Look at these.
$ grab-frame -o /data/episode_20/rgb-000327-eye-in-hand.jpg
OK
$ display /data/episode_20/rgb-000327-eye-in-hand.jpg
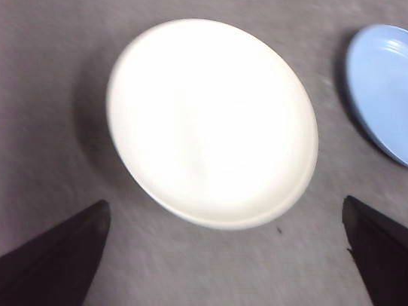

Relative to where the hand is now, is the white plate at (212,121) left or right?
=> left
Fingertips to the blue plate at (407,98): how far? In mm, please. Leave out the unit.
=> 411
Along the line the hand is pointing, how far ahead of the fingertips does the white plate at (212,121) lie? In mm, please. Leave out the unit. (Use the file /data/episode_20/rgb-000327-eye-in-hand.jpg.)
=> 218
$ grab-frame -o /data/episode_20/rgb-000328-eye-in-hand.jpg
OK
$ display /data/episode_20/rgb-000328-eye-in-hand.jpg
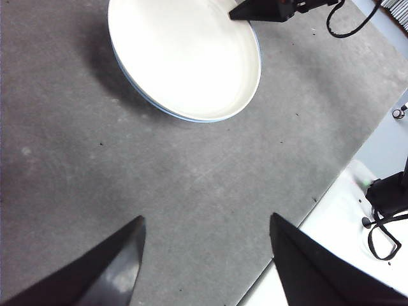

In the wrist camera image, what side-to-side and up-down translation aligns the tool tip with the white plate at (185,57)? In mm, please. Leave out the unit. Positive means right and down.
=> [-34, -54]
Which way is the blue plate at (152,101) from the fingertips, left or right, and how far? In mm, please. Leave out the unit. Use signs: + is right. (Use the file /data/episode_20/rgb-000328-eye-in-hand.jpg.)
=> -71
